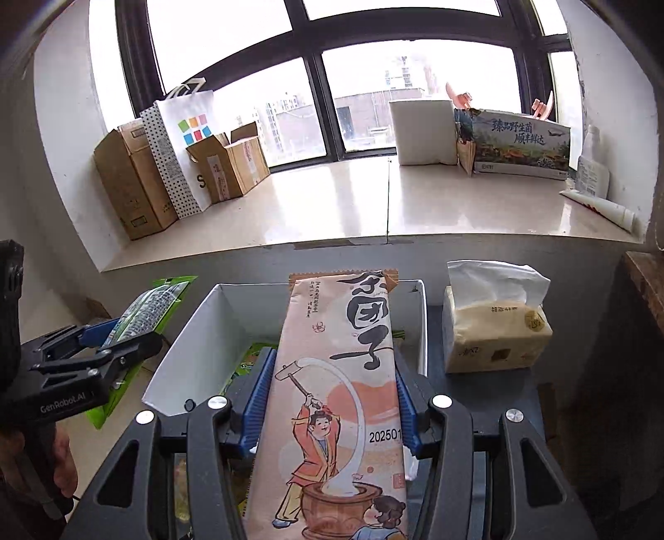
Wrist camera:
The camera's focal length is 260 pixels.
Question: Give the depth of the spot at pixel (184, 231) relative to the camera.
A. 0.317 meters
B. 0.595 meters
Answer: B

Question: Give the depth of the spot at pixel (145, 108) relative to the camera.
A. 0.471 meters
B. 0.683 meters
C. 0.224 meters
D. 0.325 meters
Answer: B

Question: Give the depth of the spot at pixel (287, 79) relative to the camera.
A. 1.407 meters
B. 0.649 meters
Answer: B

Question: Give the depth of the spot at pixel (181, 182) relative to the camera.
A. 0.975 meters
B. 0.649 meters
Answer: B

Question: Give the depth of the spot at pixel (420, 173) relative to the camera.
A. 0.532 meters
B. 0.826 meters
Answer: A

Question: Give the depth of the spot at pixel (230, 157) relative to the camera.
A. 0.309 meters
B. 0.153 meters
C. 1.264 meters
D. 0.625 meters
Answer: D

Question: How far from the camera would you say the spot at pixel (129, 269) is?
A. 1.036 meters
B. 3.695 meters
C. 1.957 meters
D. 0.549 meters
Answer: D

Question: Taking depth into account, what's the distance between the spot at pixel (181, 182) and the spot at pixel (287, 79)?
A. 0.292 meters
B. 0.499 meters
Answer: B

